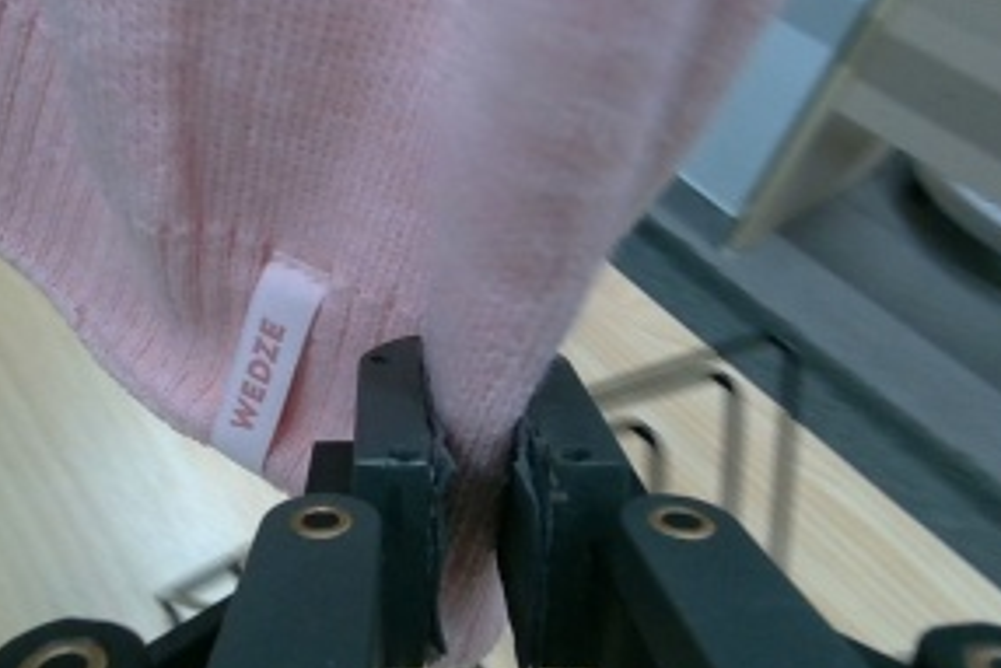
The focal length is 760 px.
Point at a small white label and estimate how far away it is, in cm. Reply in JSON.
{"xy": [288, 288], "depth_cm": 12.9}
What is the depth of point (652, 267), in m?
1.403
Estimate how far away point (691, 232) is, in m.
1.486
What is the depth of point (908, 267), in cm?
148.6
